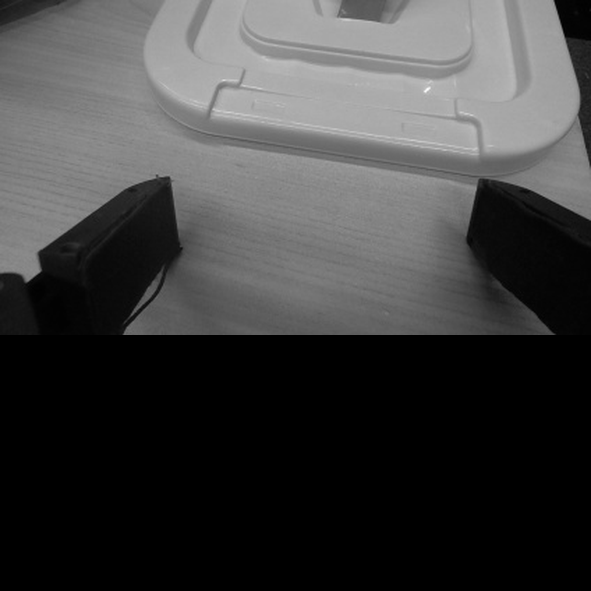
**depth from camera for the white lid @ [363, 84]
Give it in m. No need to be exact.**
0.12

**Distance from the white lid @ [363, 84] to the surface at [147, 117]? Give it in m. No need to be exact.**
0.09

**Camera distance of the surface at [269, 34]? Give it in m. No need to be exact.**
0.12

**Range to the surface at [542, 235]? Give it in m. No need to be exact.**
0.06

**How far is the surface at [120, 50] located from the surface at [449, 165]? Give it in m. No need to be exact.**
0.14

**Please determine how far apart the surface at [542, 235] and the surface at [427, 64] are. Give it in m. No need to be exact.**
0.08

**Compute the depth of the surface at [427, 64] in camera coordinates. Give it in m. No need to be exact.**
0.12

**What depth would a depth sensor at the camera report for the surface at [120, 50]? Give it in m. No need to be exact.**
0.14

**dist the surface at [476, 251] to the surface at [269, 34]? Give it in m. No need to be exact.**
0.11

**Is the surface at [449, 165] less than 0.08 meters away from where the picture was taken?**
No

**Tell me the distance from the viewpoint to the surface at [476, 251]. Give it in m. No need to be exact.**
0.09

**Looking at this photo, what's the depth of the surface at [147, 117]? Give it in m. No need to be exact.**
0.12

